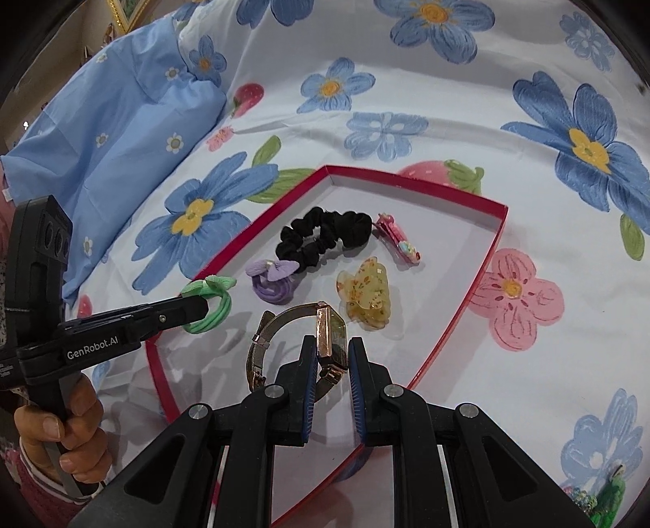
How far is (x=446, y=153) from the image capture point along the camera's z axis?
0.23 meters

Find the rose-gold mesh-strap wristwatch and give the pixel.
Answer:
(325, 329)

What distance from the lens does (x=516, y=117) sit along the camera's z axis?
217mm

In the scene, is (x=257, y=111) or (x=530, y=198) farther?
(x=257, y=111)

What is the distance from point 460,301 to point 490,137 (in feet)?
0.70

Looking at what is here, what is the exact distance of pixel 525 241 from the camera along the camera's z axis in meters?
0.16

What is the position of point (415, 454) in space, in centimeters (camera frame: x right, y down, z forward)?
(2.2, 4.6, 5.1)

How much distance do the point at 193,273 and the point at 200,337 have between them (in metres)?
0.09

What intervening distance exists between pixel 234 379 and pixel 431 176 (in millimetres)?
264

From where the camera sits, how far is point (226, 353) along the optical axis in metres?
0.19

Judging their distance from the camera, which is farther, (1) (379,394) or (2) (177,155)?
(2) (177,155)

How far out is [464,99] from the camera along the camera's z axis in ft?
0.82

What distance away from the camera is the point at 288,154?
336mm

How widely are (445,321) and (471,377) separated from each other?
0.138 ft

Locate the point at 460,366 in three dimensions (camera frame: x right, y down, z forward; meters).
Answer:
(0.079, 0.053, 0.130)

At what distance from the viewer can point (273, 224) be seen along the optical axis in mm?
261

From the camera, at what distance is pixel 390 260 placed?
19.5cm

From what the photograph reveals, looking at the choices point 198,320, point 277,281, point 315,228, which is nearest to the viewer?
point 198,320

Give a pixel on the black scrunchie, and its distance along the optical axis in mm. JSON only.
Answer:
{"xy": [321, 238], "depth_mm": 210}
